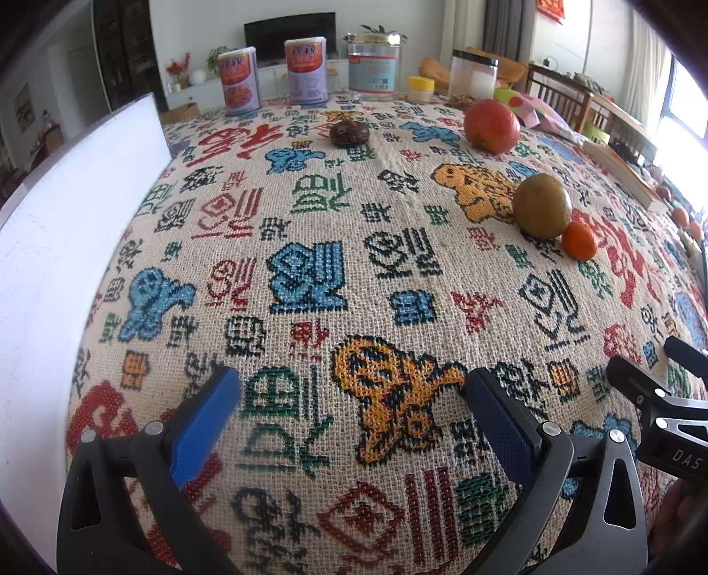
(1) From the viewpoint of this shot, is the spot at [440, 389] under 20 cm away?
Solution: Yes.
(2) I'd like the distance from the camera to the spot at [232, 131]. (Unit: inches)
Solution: ~12.0 in.
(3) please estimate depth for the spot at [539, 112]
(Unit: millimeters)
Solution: ~326 mm.
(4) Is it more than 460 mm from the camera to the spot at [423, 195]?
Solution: No.
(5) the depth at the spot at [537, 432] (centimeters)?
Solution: ~6.2 cm.
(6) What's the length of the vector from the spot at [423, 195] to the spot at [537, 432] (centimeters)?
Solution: ~17.7 cm.
